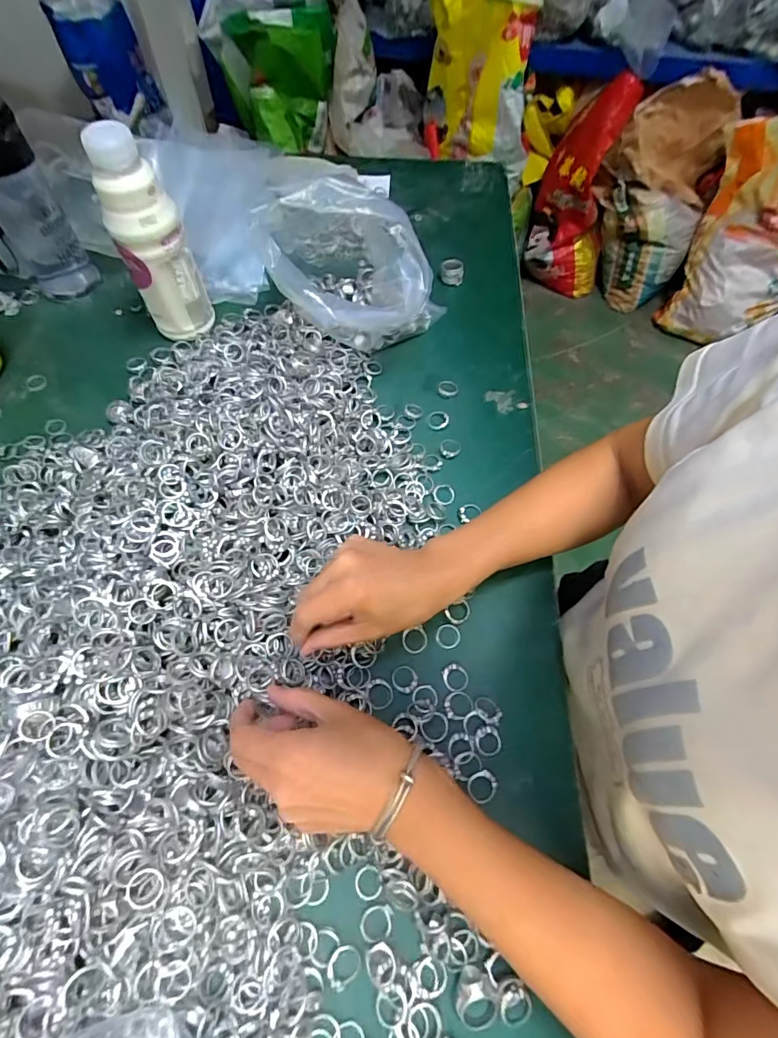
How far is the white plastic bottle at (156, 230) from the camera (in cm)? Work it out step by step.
Endpoints: (93, 123), (200, 335)
Actual size: about 23.9 cm
Apparent size = sqrt((200 - 93)^2 + (335 - 123)^2) = 237 px
Focal length: about 480 px
Distance from the camera = focal length * actual size / apparent size = 480 * 23.9 / 237 = 48.4 cm
